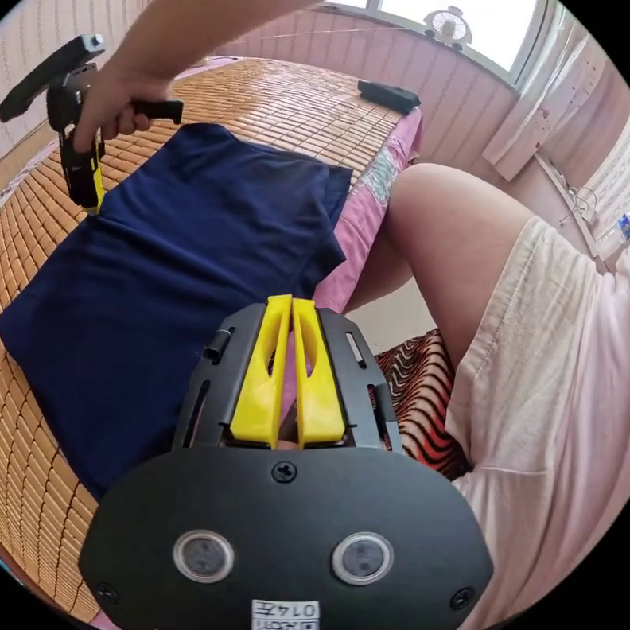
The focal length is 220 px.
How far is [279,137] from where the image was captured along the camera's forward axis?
347 mm

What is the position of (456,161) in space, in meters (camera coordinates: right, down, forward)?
(1.198, -1.204, 1.340)

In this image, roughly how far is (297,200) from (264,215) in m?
0.048

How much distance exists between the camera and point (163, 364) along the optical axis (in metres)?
0.180

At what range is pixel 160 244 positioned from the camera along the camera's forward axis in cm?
20.8

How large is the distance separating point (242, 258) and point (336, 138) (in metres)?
0.371

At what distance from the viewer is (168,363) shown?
0.181 meters

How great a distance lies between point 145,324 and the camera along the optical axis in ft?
0.606

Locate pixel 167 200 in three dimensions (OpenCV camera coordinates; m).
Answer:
(-0.198, -0.153, 0.233)

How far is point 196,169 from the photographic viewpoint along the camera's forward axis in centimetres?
25.3

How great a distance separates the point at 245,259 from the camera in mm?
231

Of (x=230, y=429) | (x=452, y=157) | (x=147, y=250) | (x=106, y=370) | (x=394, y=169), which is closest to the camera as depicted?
(x=230, y=429)

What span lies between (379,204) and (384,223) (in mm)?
47

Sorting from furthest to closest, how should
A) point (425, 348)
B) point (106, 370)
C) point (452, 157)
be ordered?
point (452, 157) > point (425, 348) > point (106, 370)

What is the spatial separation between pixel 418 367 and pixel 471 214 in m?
0.212

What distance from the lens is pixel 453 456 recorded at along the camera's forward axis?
0.205m

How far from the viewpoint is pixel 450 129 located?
1.138 m

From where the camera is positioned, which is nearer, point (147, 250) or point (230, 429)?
point (230, 429)

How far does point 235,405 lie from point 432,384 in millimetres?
249

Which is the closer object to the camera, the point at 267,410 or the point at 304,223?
the point at 267,410

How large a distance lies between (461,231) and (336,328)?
251 millimetres

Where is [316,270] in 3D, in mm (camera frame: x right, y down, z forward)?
(2, -51, 249)
